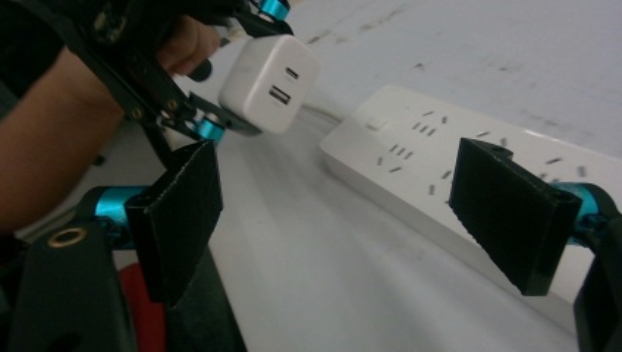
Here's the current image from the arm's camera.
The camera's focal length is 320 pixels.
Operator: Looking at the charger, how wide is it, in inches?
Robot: 1.8 inches.
